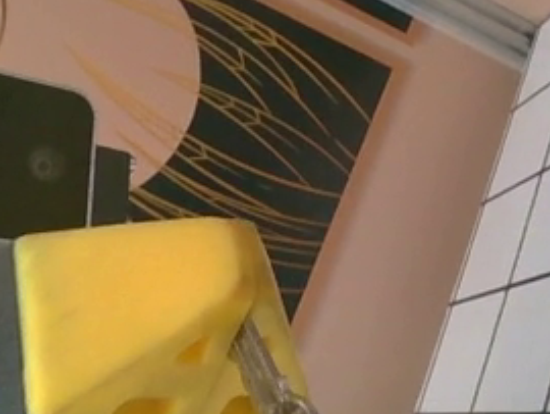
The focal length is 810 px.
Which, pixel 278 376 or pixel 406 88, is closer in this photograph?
pixel 278 376

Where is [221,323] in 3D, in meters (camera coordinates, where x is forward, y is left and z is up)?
(0.117, 0.008, -0.017)

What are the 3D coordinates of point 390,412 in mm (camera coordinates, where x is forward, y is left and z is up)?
(707, -103, -183)

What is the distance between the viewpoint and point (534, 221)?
0.598 meters

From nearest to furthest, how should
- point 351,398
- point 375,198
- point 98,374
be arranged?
1. point 98,374
2. point 351,398
3. point 375,198

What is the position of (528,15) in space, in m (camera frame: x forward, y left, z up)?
(0.835, -0.269, 0.203)

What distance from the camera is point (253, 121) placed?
786 mm

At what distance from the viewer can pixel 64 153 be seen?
0.677ft

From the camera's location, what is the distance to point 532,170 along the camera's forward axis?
2.101ft

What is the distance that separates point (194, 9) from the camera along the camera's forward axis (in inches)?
31.49

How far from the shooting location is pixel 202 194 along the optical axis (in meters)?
0.757

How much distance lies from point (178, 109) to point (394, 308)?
27.9 centimetres

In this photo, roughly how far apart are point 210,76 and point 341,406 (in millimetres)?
336

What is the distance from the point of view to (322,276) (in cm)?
75.8

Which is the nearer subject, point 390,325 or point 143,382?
point 143,382

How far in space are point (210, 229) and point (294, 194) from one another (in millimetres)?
653

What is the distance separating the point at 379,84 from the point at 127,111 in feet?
0.836

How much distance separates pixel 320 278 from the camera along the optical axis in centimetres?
75.7

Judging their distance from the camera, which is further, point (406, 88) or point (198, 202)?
point (406, 88)

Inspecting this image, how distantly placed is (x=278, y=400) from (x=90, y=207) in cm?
10.0

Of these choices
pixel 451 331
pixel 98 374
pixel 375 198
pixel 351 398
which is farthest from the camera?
pixel 375 198

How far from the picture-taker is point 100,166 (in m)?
0.214

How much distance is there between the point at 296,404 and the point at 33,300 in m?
0.043
